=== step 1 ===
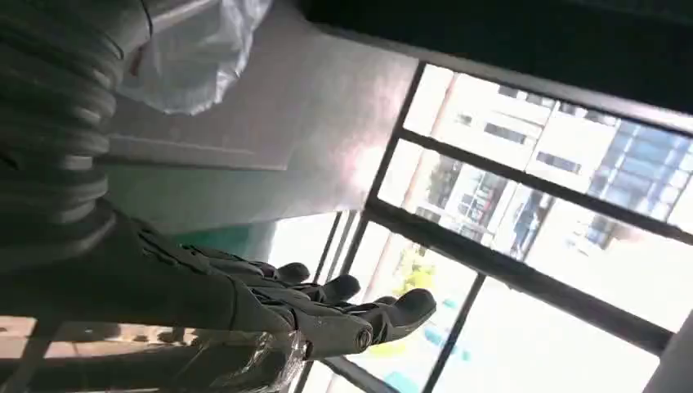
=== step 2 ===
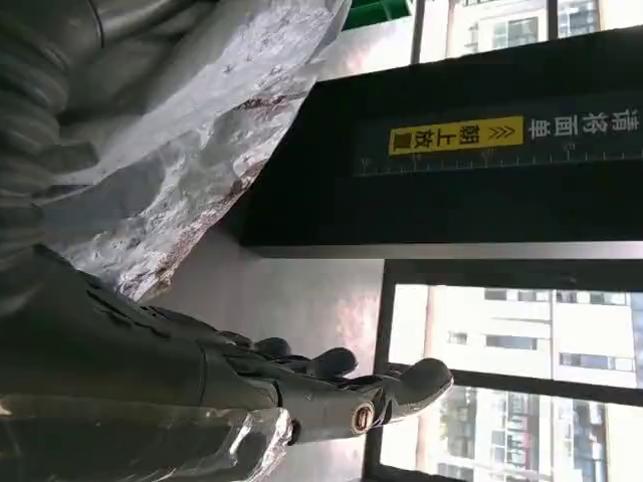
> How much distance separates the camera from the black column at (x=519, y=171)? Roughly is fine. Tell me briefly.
28 cm.
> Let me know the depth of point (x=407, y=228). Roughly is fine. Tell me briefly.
It's 30 cm away.
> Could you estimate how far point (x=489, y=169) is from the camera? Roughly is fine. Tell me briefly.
The camera is 29 cm from point (x=489, y=169).
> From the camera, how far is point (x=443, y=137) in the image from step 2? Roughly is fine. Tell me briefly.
I'd estimate 31 cm.
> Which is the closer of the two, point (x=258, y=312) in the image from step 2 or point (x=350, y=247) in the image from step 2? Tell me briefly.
Point (x=350, y=247) in the image from step 2 is in front.
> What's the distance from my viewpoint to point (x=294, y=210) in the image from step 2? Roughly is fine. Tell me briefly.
The camera is 35 cm from point (x=294, y=210) in the image from step 2.
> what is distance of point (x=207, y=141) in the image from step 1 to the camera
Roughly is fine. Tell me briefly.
It's 28 cm away.
